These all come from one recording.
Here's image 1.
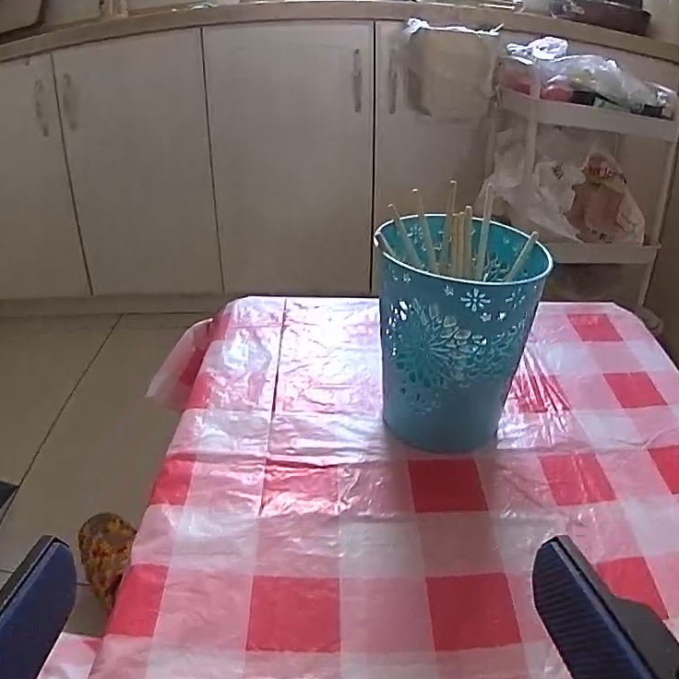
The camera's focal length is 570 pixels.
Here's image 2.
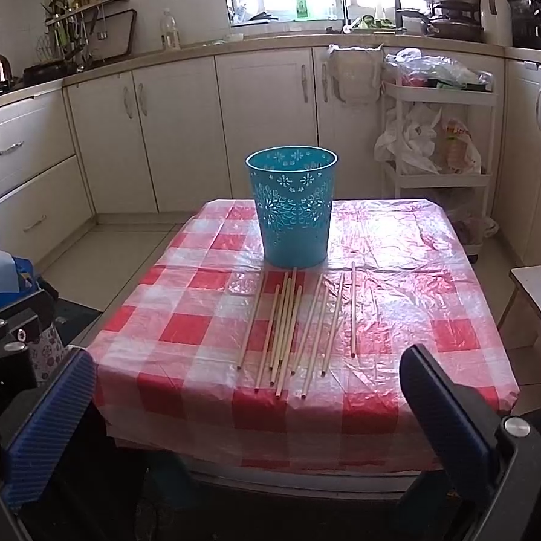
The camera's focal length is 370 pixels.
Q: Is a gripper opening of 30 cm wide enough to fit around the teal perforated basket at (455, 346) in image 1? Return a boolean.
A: True
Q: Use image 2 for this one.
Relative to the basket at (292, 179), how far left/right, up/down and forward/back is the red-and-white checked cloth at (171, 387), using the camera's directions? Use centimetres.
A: 14.0 cm left / 23.7 cm down / 10.4 cm back.
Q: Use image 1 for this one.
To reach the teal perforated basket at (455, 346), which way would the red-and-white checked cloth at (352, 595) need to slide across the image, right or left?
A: Right.
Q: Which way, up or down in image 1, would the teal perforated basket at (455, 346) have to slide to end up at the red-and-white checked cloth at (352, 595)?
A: Down.
